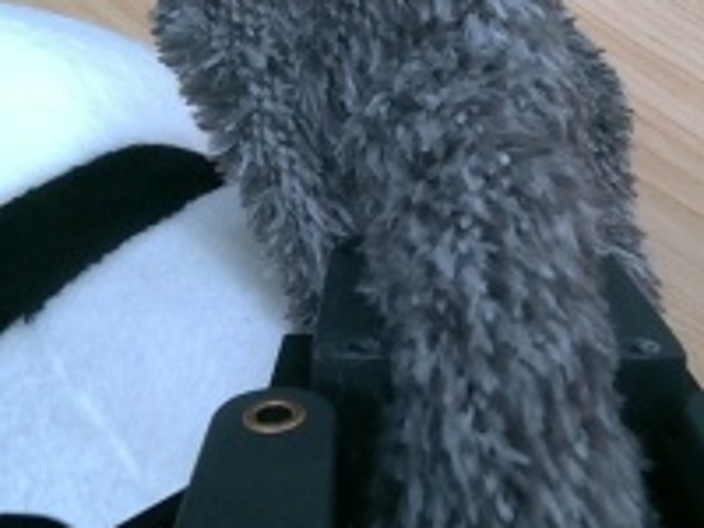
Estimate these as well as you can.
Estimate depth: point <469, 469>.
A: 10.3 in B: 2.7 in C: 20.0 in D: 5.3 in
Answer:
B
What's the difference between how far point <12, 33> is and how far point <241, 58> is from the camera?
A: 4.8 in B: 17.0 in C: 2.6 in D: 9.0 in
Answer:
C
Give me the range from the camera to point <487, 431>.
A: 1.2 in B: 2.7 in C: 1.8 in
Answer:
B
I'd like to know the distance between point <12, 33> and point <469, 469>.
A: 6.1 in B: 3.2 in
Answer:
A
